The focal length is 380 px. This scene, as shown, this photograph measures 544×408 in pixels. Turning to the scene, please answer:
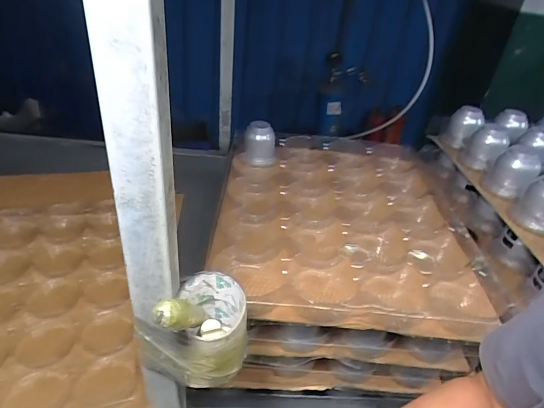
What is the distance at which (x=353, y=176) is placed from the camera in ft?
2.824

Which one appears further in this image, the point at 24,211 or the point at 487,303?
the point at 24,211

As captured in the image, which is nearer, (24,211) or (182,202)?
(24,211)

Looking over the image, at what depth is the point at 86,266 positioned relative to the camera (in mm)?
901

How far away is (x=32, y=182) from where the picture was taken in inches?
47.64

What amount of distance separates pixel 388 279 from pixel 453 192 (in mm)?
365

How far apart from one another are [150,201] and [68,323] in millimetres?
625

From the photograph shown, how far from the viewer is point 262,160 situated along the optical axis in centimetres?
89.2

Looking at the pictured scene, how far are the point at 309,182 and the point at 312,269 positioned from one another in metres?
0.253

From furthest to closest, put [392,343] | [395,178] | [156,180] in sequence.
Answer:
[395,178]
[392,343]
[156,180]

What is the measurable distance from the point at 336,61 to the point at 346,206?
5.498ft

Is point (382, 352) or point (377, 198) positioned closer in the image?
point (382, 352)

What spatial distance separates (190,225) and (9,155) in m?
0.893

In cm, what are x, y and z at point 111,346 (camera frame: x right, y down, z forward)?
(-31.5, 28.0, 75.2)

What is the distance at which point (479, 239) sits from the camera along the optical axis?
73.9cm

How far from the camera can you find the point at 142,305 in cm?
37.2

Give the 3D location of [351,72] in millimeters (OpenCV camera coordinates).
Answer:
(497, -823, 2402)

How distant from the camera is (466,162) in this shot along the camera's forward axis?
81.3cm

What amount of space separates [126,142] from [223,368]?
25.2 centimetres

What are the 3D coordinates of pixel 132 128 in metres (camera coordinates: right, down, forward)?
(-0.099, -0.053, 0.272)

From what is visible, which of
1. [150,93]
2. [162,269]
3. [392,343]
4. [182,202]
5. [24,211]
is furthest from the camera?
[182,202]

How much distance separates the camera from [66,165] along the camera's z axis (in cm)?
161.0

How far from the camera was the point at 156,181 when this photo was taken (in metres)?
0.297
